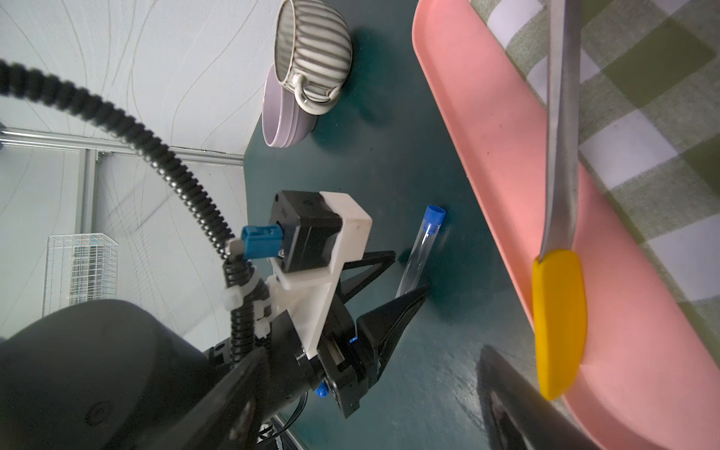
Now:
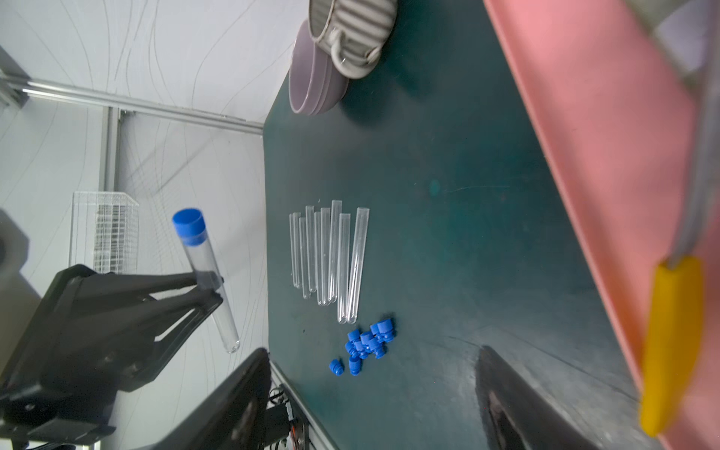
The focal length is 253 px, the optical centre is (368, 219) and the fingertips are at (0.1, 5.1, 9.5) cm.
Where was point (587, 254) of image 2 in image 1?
[501, 255]
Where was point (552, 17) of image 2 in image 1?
[464, 65]
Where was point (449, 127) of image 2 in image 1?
[401, 153]
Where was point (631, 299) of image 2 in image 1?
[533, 288]
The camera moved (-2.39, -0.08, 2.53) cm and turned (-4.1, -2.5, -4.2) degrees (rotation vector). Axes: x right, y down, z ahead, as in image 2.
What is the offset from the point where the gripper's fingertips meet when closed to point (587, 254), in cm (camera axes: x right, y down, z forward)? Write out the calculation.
In image 1: (501, 255)
Lens distortion: small
Corrected for the turn = (501, 255) rotated by (4.1, 2.5, 4.2) degrees = (512, 248)
Disparity in x = 512 - 587 = -75 px
Pixels from centre = 512 - 368 = 144 px
Depth = (focal length * move right - pixels from centre * move ahead) / disparity = (253 * (-2.39) - 144 * 2.53) / (-75) = (-604.67 - 364.32) / (-75) = -968.99 / (-75) = 12.9 cm
Right of the camera = (x - centre x) * depth / focal length = (587 - 368) * 12.9 / 253 = 11.2 cm
Down from the camera = (y - centre y) * depth / focal length = (254 - 219) * 12.9 / 253 = 1.8 cm
From the fingertips = (right, down, depth) - fingertips = (11.2, 1.8, 12.9) - (0.1, 5.1, 9.5) = (11.1, -3.3, 3.4) cm
Would closing now pinch that exact spot? no
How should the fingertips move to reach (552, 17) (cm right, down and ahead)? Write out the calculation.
In image 1: (464, 65)
Lens distortion: small
Corrected for the turn = (464, 65) rotated by (4.1, 2.5, 4.2) degrees = (494, 44)
Disparity in x = 494 - 552 = -58 px
Pixels from centre = 494 - 368 = 126 px
Depth = (focal length * move right - pixels from centre * move ahead) / disparity = (253 * (-2.39) - 126 * 2.53) / (-58) = (-604.67 - 318.78) / (-58) = -923.45 / (-58) = 15.9 cm
Right of the camera: about 11.6 cm
Down from the camera: about -11.9 cm
From the fingertips = (right, down, depth) - fingertips = (11.6, -11.9, 15.9) - (0.1, 5.1, 9.5) = (11.5, -17.0, 6.4) cm
Would closing now pinch that exact spot? no
